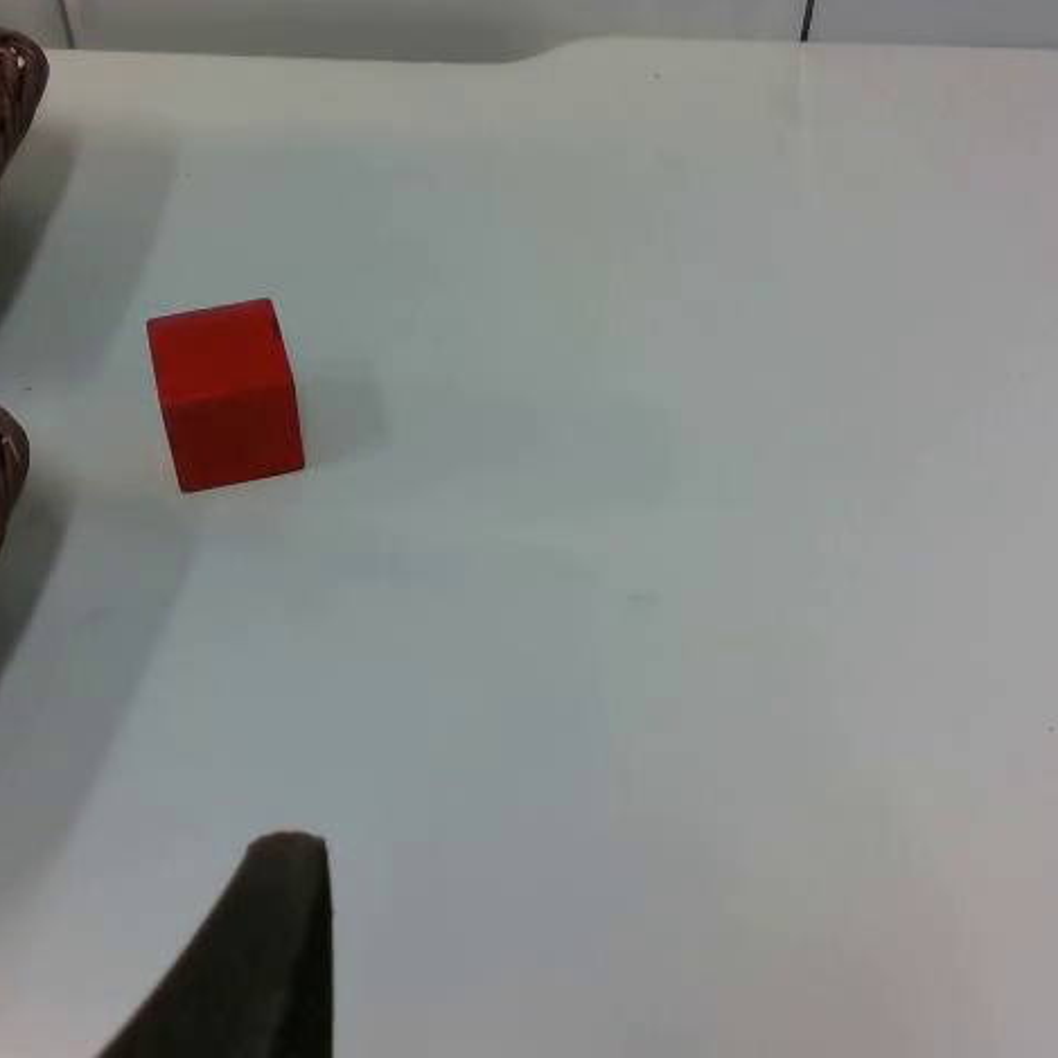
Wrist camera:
How much jaw opening does the red cube require? I need it in inches.
Answer:
Around 1.9 in.
Could you estimate how far the red cube is from the camera? I need it in inches.
Answer:
Around 19.5 in.
